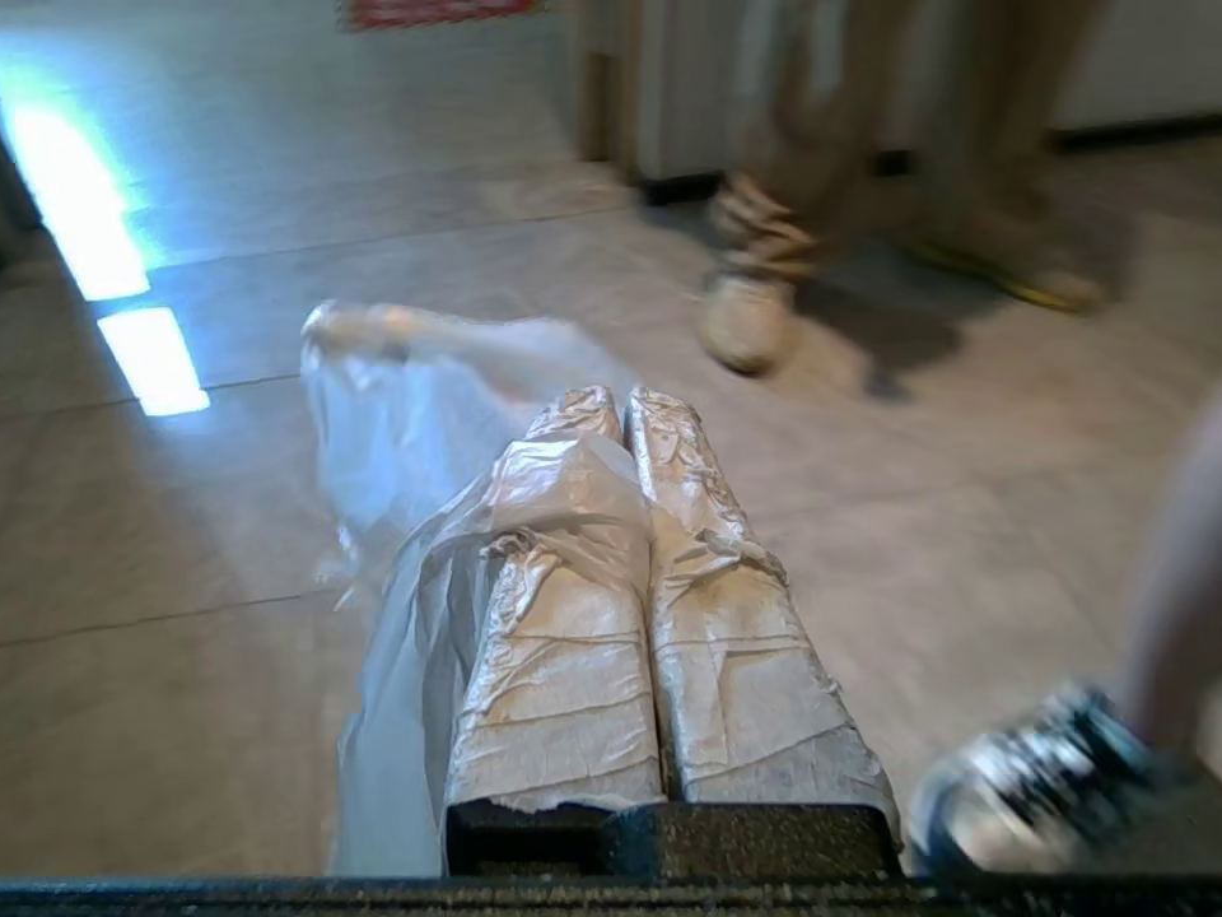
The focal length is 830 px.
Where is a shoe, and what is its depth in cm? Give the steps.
Pixel: (751, 303)
Opposite edges: (702, 319), (788, 330)
Apparent size = √((788 − 702)² + (330 − 319)²) = 87 px
Physical size ≈ 12.5 cm
Depth = focal length × physical size ÷ apparent size = 830 × 12.5 ÷ 87 = 119.3 cm
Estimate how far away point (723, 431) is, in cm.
109.7
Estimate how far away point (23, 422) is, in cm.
118.5
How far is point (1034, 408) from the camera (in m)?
1.11
